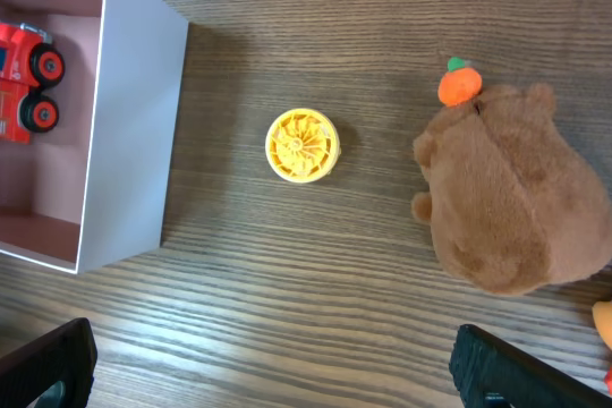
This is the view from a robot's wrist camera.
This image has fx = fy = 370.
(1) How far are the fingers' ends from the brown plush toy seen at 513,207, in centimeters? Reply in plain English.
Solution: The gap from the gripper tips to the brown plush toy seen at 513,207 is around 12.8 centimeters.
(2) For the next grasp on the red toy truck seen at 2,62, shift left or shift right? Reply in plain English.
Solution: To grasp the red toy truck seen at 2,62, the jaws have to slide left.
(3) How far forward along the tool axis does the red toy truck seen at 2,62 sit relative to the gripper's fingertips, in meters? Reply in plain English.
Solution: Counting only the direction the gripper points, the red toy truck seen at 2,62 is ahead of the jaw tips by 0.233 meters.
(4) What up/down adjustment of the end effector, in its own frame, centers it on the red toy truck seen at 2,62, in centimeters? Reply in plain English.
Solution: In the gripper's frame, the vertical correction needed to align with the red toy truck seen at 2,62 is 5.2 centimeters up.
